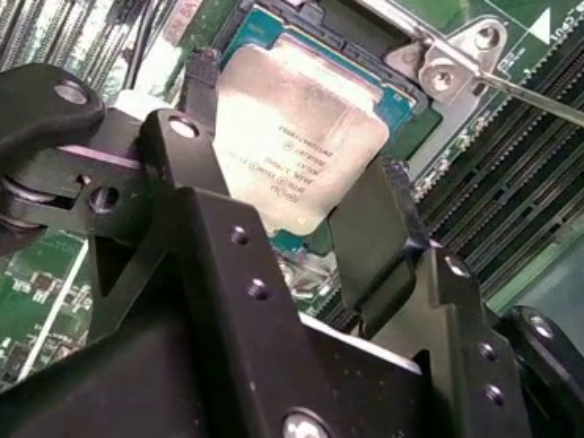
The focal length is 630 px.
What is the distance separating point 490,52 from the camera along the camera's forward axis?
0.489 ft

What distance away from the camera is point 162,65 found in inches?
5.74

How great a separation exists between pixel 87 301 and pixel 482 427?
5.42 inches

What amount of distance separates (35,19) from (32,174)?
5.7cm

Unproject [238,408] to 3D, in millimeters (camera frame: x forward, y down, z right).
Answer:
(64, 19, -5)

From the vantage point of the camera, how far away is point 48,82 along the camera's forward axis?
0.100m

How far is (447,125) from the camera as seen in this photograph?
0.521ft

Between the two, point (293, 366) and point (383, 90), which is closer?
point (293, 366)

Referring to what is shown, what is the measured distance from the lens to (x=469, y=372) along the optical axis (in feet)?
0.294

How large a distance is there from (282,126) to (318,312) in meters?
0.068

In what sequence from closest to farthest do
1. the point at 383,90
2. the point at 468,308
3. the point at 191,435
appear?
the point at 191,435 → the point at 468,308 → the point at 383,90

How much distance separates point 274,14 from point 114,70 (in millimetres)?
41

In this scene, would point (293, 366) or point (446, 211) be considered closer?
point (293, 366)

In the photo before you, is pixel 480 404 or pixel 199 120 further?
pixel 199 120

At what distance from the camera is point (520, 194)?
0.171m

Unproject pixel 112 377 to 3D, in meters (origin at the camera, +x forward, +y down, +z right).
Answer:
(0.065, 0.017, -0.019)

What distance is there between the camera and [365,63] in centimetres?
14.8

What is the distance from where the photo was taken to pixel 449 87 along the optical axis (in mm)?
147

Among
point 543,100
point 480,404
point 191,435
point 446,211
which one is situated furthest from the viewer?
point 446,211

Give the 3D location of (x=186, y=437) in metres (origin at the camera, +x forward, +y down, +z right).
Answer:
(0.064, 0.022, -0.011)

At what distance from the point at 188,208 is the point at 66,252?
4.20 inches

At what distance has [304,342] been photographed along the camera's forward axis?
0.075m

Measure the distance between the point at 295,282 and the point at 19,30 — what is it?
0.099m
